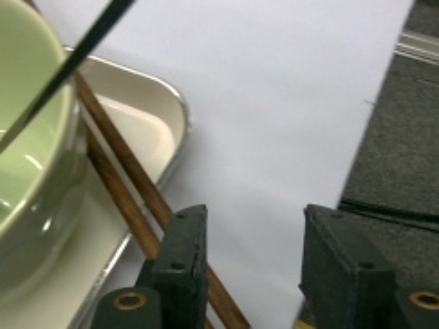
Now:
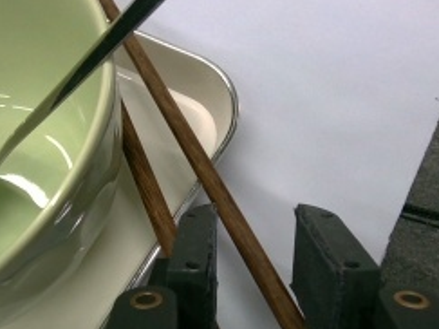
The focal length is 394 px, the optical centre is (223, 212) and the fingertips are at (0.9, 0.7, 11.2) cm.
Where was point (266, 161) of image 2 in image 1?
[219, 164]
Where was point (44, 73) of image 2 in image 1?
[15, 98]
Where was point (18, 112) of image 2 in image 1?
out of view
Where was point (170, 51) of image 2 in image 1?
[126, 73]
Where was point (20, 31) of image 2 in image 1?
out of view
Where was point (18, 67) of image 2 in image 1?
out of view
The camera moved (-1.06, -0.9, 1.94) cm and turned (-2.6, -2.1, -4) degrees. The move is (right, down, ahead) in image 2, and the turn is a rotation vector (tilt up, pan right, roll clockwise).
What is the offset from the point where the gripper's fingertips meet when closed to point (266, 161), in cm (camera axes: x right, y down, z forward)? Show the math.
Same point in image 1: (219, 164)
Lens distortion: small
Without the rotation = (219, 164) rotated by (2.6, 2.1, 4) degrees = (237, 146)
Shift in x = 237 - 266 = -29 px
Pixels from centre = 237 - 223 = 14 px
Depth = (focal length × move right - pixels from centre × move ahead) / shift = (394 × (-1.06) - 14 × 1.94) / (-29) = (-417.64 - 27.16) / (-29) = -444.8 / (-29) = 15.3 cm
Right of the camera = (x - centre x) × depth / focal length = (266 - 223) × 15.3 / 394 = 1.7 cm
Down from the camera = (y - centre y) × depth / focal length = (161 - 212) × 15.3 / 394 = -2.0 cm
From the fingertips = (right, down, depth) - fingertips = (1.7, -2.0, 15.3) - (0.9, 0.7, 11.2) = (0.8, -2.7, 4.1) cm
Between the fingers? no
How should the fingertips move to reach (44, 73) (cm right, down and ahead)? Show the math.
Same point in image 1: (15, 98)
Lens distortion: small
Without the rotation = (15, 98) rotated by (2.6, 2.1, 4) degrees = (39, 67)
Shift in y = 67 - 73 = -6 px, too small to triangulate
Depth ≈ 13.0 cm
Right of the camera = (x - centre x) × depth / focal length = (44 - 223) × 13.0 / 394 = -5.9 cm
Down from the camera = (y - centre y) × depth / focal length = (73 - 212) × 13.0 / 394 = -4.6 cm
From the fingertips = (right, down, depth) - fingertips = (-5.9, -4.6, 13.0) - (0.9, 0.7, 11.2) = (-6.8, -5.3, 1.8) cm
Between the fingers? no
